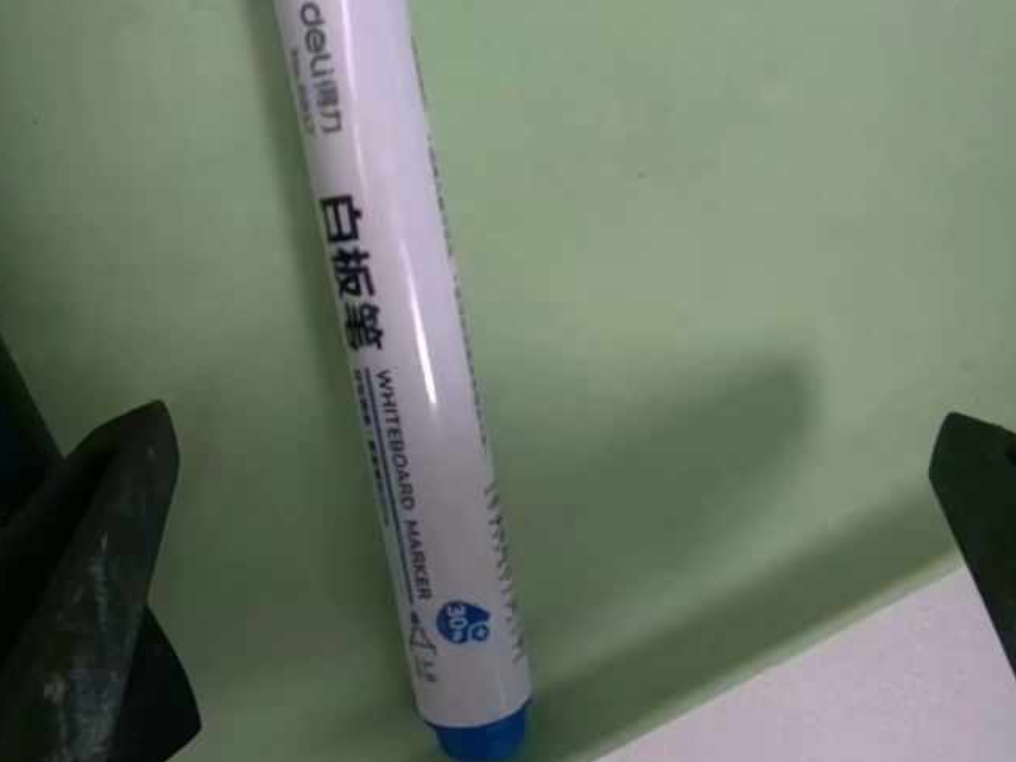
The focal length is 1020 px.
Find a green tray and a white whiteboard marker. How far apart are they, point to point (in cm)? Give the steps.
Green tray: pixel (884, 135), depth: about 13.9 cm
White whiteboard marker: pixel (411, 370), depth: about 12.3 cm
Gap across the image: about 7.2 cm
Depth gap = 13.9 - 12.3 = 1.6 cm
Straight-line distance = sqrt(gap across the image^2 + depth gap^2) = sqrt(7.2^2 + 1.6^2) = 7.4 cm
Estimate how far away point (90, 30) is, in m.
0.126
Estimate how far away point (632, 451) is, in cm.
14.8
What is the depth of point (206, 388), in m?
0.139
